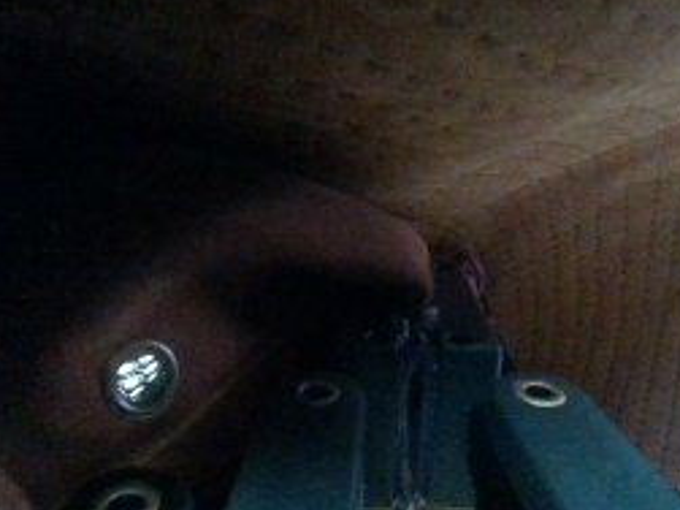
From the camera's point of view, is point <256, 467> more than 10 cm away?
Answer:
No.
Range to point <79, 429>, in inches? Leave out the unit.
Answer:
3.0
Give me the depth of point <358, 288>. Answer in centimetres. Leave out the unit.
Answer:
10.0
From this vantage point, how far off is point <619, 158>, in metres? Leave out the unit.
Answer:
0.107
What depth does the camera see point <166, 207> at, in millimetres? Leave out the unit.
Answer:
83
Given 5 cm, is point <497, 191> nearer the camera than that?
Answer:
No.
